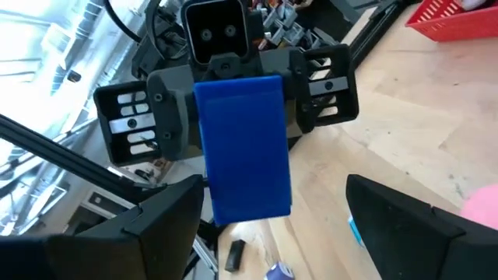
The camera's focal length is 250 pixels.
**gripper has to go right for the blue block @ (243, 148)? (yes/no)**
no

